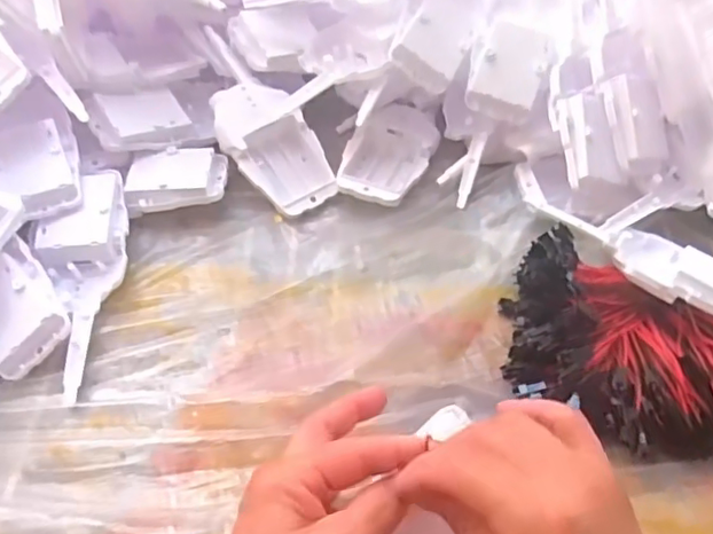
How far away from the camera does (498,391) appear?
0.40 meters

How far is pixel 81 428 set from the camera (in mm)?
379

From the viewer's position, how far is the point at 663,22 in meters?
0.43

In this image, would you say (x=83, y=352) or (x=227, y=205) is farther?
(x=227, y=205)

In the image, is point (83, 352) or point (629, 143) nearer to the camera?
point (83, 352)

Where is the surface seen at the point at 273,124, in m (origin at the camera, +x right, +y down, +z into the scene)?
(-0.061, -0.105, 0.495)

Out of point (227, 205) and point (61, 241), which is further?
point (227, 205)

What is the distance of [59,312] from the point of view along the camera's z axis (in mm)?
395

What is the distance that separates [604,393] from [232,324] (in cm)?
22.6

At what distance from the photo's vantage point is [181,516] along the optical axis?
0.34 meters

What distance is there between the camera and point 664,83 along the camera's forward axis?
1.485ft

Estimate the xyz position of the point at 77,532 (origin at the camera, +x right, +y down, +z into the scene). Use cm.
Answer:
(-13.8, 13.1, 33.0)

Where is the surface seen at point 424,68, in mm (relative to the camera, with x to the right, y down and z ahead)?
(48, -141, 473)

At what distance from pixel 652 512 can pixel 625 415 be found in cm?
5.3

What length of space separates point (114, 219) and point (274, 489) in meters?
0.24

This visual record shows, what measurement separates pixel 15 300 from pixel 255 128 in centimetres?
19.4

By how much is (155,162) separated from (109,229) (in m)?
0.07

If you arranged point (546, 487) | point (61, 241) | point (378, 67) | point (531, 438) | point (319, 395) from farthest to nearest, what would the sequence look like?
point (378, 67)
point (61, 241)
point (319, 395)
point (531, 438)
point (546, 487)

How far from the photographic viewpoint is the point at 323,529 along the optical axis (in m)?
0.26

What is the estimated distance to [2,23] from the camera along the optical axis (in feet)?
1.43

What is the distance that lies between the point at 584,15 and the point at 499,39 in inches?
2.46

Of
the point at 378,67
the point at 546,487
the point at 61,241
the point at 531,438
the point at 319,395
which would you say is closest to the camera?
the point at 546,487

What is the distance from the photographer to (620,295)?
0.42 metres
